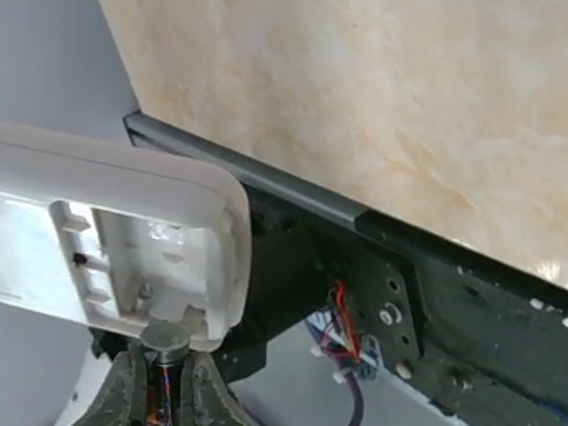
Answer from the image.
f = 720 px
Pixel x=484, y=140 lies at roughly 312 mm from the camera.
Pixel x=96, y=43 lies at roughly 675 mm from the camera.
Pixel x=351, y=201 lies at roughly 434 mm from the camera.
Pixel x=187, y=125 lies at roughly 583 mm from the camera.
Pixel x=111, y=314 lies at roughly 160 mm from the camera.
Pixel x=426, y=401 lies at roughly 456 mm from the camera.
